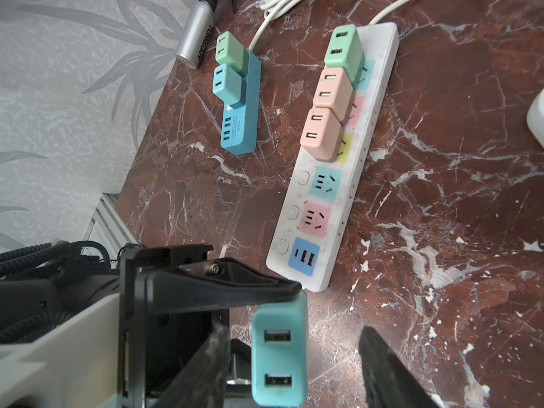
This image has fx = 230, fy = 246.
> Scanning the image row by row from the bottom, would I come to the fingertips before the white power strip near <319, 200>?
yes
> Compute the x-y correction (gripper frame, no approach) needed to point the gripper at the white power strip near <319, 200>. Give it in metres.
0.036 metres to the right; 0.030 metres down
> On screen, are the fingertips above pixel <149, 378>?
yes
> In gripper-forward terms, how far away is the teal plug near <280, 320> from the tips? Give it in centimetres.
1.2 centimetres
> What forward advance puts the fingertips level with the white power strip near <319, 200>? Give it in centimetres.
18.3 centimetres
